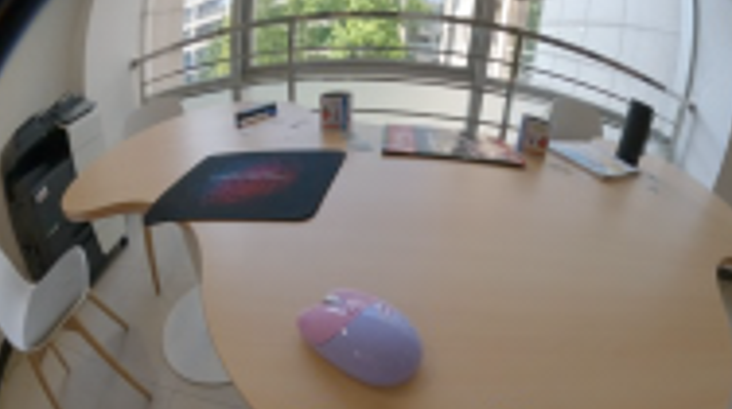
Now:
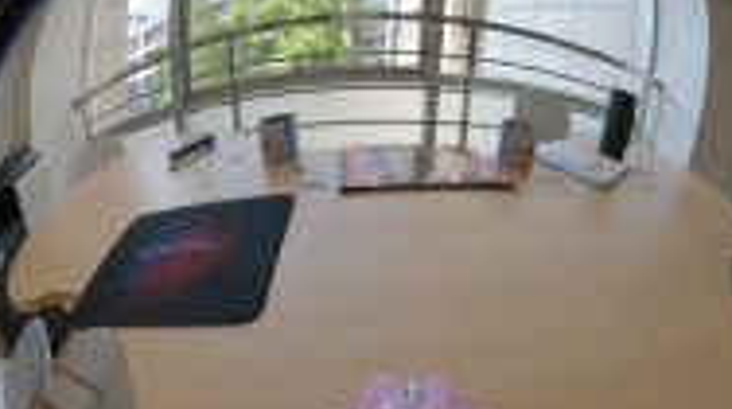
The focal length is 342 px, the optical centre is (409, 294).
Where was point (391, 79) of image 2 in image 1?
[440, 77]
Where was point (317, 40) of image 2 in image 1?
[372, 33]
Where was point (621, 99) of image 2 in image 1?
[637, 110]
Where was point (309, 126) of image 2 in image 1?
[361, 112]
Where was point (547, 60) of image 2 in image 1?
[591, 75]
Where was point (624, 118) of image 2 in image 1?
[641, 129]
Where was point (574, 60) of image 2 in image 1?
[617, 78]
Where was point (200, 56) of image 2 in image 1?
[260, 35]
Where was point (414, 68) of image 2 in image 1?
[463, 69]
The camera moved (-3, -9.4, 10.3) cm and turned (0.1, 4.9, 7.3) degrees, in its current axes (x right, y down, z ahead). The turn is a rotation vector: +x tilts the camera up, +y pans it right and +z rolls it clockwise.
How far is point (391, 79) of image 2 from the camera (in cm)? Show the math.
Match in image 1: (440, 77)
Lens distortion: too large to triangulate
Depth by eye ~ 162.5 cm
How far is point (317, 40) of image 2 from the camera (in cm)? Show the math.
Match in image 1: (372, 33)
Lens distortion: too large to triangulate
Depth by eye ~ 139.1 cm
